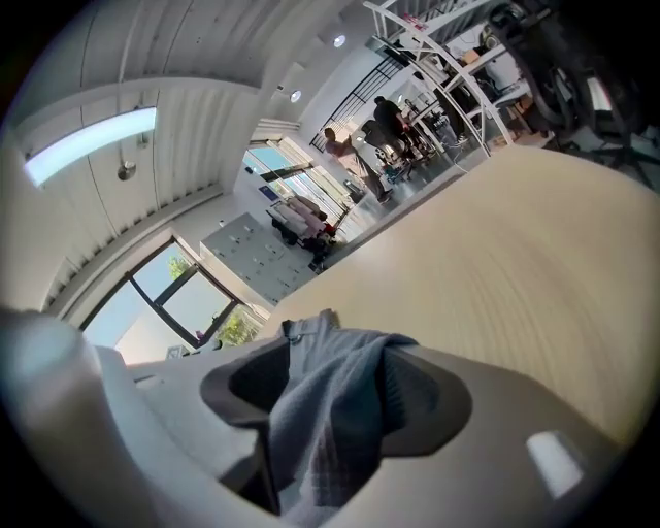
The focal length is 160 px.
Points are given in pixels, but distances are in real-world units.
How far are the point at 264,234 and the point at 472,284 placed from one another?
8.607 ft

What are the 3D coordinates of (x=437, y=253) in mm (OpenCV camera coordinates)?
(134, -14, 174)

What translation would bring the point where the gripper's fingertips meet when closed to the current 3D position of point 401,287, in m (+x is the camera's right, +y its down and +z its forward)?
(0.097, -0.023, 0.083)

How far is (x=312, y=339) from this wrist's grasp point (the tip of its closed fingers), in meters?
0.167

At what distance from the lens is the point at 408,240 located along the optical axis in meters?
0.242

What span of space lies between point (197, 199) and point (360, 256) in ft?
10.433

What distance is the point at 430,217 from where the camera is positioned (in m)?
0.234

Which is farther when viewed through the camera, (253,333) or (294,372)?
(253,333)

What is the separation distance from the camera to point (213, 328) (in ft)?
6.015

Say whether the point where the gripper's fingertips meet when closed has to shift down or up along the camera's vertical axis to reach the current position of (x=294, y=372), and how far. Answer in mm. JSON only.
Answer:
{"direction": "down", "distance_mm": 123}

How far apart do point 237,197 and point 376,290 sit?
3.631 m

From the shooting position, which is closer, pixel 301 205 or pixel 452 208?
pixel 452 208

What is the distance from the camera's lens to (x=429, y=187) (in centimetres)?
149.1

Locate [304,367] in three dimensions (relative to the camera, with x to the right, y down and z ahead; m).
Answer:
(-0.041, 0.157, 0.208)

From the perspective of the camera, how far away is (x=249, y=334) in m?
2.208

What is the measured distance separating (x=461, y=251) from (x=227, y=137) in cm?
288.8

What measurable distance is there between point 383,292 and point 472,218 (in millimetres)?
157

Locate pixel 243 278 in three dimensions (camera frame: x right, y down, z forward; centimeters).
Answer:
(-111.7, 18.8, 181.3)

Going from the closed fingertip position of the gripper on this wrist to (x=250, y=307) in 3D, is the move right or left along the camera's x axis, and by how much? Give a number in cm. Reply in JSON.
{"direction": "left", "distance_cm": 115.6}

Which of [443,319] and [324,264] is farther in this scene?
[324,264]

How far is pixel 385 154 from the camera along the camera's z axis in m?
2.340

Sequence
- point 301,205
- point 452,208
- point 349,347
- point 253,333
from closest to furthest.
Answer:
1. point 349,347
2. point 452,208
3. point 253,333
4. point 301,205

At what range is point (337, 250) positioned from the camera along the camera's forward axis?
2583 millimetres

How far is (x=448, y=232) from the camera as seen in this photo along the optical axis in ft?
0.589

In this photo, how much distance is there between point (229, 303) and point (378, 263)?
261.2 cm

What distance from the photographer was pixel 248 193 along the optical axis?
121.39 inches

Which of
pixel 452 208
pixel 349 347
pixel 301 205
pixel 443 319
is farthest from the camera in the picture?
pixel 301 205
